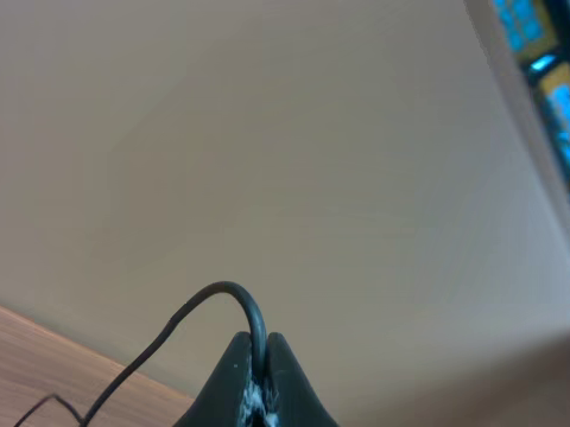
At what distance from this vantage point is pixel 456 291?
0.783 metres

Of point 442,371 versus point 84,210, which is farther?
point 442,371

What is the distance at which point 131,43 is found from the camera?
0.419m

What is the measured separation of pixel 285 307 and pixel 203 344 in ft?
0.517

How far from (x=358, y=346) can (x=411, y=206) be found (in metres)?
0.316

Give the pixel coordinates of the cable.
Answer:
(246, 303)

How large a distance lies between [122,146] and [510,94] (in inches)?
22.26

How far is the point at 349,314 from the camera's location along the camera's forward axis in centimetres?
73.0

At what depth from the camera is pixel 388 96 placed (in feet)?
1.773

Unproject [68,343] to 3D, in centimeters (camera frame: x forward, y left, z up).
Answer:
(57.1, 33.5, -20.1)

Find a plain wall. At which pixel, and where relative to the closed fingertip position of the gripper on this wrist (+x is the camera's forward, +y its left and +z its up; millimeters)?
[238, 141], offset (414, 56, 129)

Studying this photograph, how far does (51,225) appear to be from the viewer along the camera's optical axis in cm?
49.5

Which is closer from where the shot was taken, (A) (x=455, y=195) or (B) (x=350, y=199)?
(B) (x=350, y=199)

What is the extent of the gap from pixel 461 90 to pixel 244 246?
1.287ft

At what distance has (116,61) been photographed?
42.3 cm

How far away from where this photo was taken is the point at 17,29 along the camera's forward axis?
0.383 metres

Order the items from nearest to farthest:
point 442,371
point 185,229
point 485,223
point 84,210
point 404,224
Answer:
1. point 84,210
2. point 185,229
3. point 404,224
4. point 485,223
5. point 442,371

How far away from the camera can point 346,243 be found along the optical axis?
2.118ft

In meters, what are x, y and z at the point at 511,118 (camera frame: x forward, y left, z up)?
(0.620, -0.353, 0.150)
